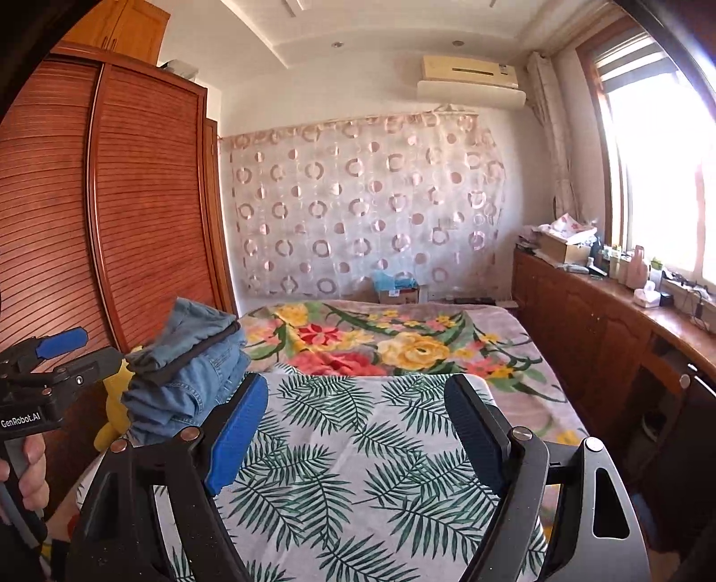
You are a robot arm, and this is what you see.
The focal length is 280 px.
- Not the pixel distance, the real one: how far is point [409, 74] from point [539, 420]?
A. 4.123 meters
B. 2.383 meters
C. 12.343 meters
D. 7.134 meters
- B. 2.383 meters
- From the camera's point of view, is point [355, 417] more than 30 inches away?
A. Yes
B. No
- B. No
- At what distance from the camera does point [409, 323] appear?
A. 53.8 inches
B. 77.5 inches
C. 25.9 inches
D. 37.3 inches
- A. 53.8 inches
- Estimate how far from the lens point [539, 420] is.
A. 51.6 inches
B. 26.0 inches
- B. 26.0 inches
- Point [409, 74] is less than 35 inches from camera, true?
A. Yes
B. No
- B. No
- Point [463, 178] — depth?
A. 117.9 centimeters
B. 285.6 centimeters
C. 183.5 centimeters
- C. 183.5 centimeters
